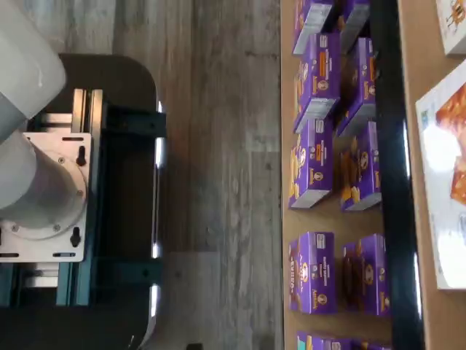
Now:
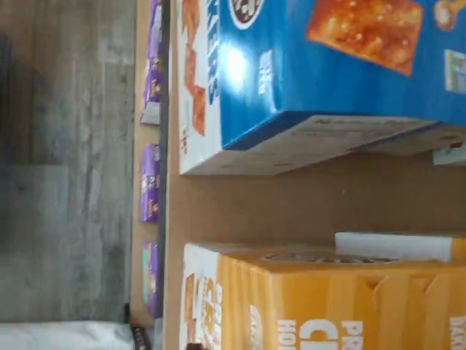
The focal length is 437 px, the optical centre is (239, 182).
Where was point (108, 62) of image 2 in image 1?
[254, 151]
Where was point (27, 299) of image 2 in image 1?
out of view
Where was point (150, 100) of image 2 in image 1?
[308, 188]
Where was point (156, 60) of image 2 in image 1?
[314, 149]
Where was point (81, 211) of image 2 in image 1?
[232, 298]
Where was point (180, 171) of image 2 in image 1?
[438, 286]
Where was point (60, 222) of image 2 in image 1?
[213, 308]
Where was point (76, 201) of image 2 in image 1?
[227, 287]
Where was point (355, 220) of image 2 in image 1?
out of view
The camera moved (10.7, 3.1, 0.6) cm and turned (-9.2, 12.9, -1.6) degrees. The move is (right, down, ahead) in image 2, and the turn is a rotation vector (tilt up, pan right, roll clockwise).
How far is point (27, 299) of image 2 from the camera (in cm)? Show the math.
In image 1: out of view, so can't triangulate
Estimated depth ≈ 94.0 cm
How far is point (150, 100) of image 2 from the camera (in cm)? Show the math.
In image 1: (308, 188)
Lens distortion: small
Without the rotation = (308, 188) rotated by (9.2, -12.9, 1.6) degrees = (210, 118)
Disparity in x = 210 - 150 = 60 px
Pixels from centre = 210 - 239 = -29 px
Depth = (focal length · move right - pixels from centre · move ahead) / disparity = (437 · 10.7 - (-29) · 0.6) / 60 = (4675.9 - (-17.4)) / 60 = 4693.3 / 60 = 78.2 cm
